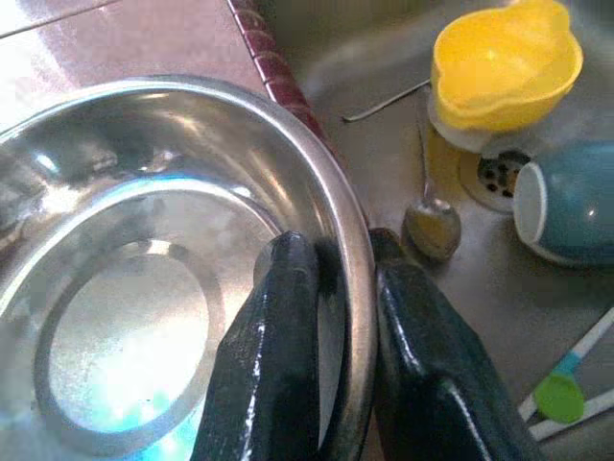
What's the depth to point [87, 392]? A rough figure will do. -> Around 0.12 m.
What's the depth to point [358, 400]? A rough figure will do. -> Around 0.07 m.
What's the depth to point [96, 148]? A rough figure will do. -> Around 0.14 m.
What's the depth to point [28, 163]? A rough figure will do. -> Around 0.14 m.
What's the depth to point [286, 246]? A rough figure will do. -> Around 0.08 m.
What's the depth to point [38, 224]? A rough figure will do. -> Around 0.15 m.
